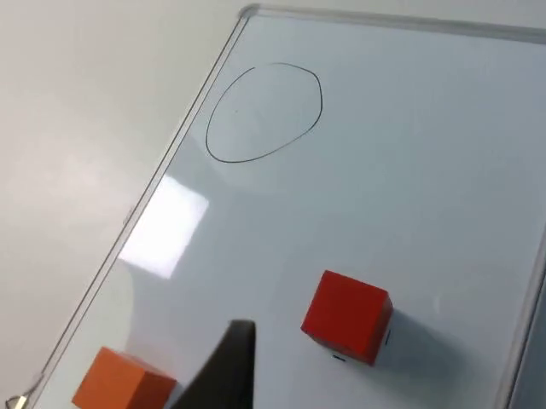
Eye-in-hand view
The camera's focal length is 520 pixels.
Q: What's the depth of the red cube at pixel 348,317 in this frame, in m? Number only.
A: 0.372
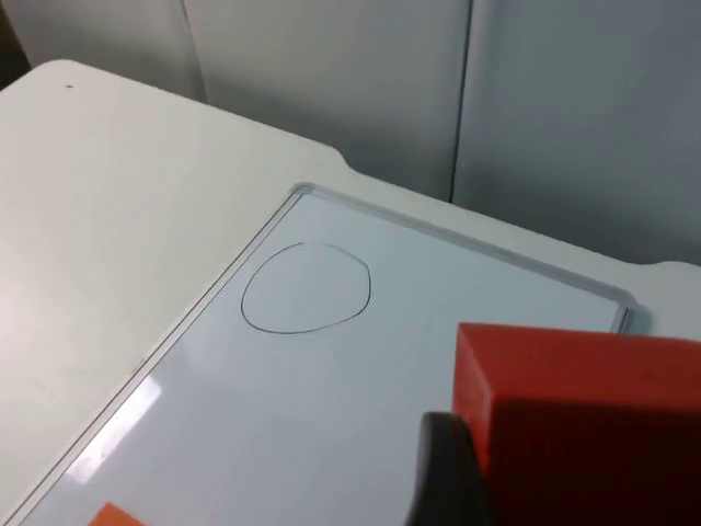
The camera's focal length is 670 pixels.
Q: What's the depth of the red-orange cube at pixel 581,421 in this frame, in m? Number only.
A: 0.093
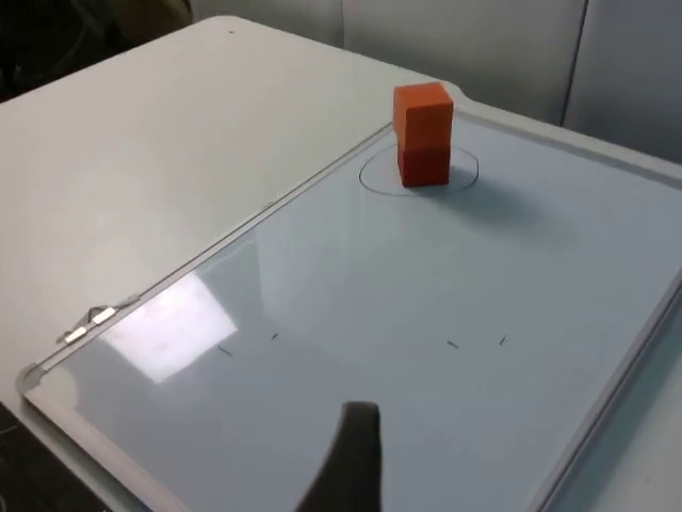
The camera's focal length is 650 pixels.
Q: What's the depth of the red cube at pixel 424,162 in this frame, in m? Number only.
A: 0.685
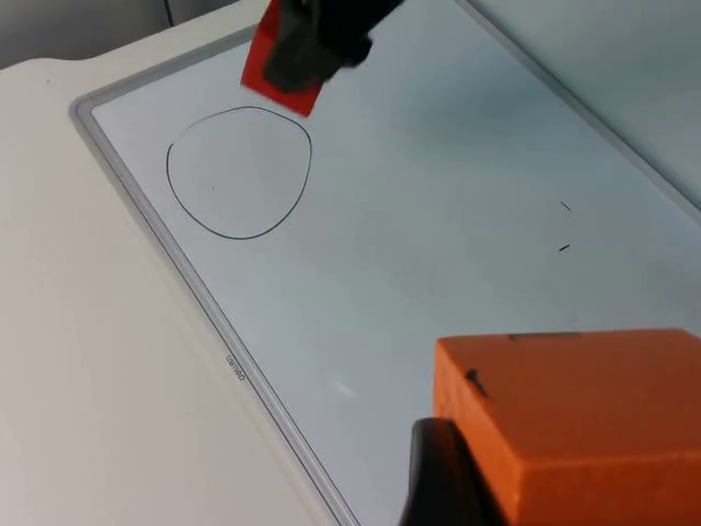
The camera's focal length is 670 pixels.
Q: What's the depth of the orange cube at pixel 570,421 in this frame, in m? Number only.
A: 0.103
